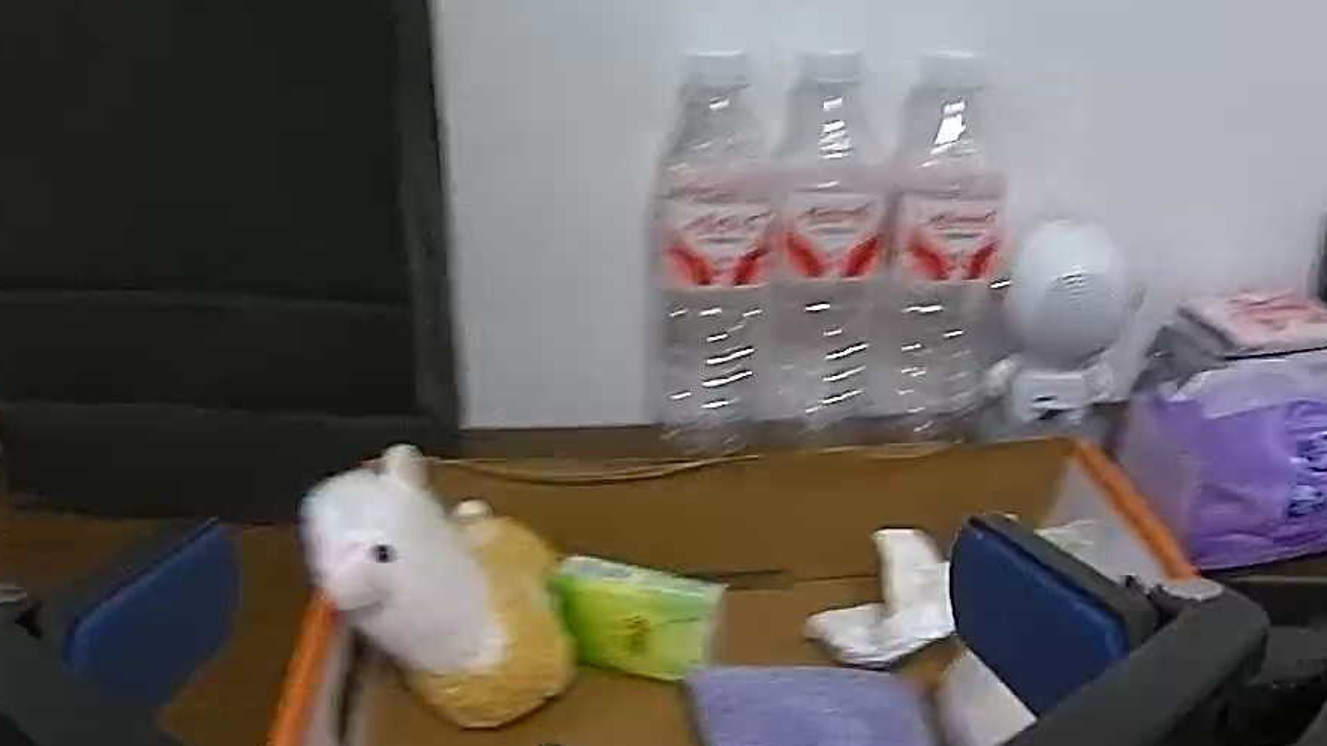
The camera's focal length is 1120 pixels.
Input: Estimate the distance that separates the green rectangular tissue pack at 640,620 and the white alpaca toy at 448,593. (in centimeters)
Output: 8.4 cm
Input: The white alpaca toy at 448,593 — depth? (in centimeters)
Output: 37.6 cm
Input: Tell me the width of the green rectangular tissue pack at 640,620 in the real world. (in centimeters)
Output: 6.3 cm
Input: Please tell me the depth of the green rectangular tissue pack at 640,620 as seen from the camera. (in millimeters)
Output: 418 mm
